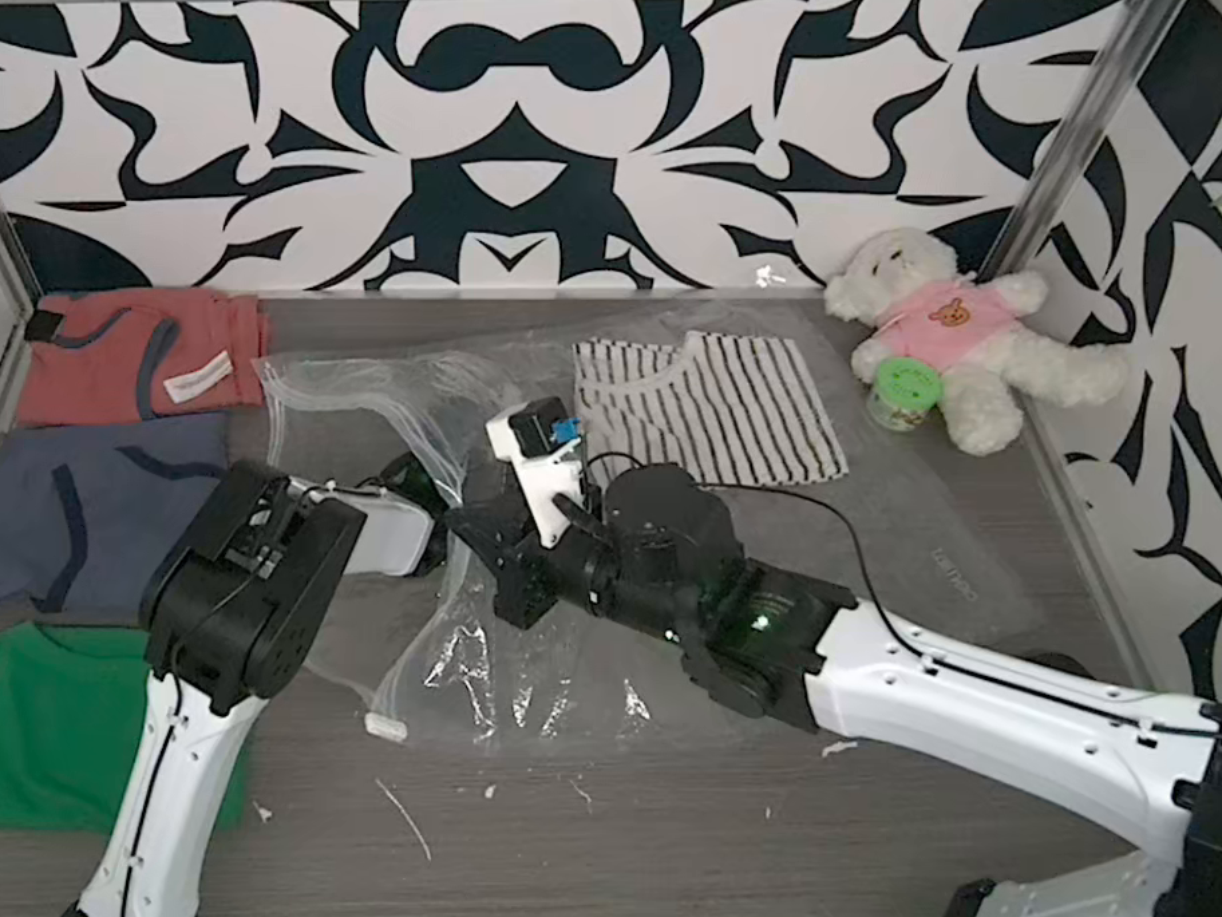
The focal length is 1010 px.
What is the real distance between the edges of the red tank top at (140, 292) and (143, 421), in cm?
17.5
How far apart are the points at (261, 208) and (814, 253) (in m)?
0.66
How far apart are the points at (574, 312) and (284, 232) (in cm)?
35.8
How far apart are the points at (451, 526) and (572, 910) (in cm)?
33.6
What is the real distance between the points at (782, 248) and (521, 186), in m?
0.33
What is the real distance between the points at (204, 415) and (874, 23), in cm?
79.4
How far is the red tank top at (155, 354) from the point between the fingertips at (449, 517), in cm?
51.2
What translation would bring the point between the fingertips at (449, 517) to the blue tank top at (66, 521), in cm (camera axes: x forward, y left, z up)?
24.9, 38.1, -3.3
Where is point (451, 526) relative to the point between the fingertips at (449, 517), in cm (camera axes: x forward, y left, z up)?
-0.5, -0.2, -0.6
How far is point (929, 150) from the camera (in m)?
1.11
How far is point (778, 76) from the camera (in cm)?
105.0
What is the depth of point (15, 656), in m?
0.91
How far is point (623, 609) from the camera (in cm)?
63.8
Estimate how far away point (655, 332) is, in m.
1.18
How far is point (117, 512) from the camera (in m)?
0.99
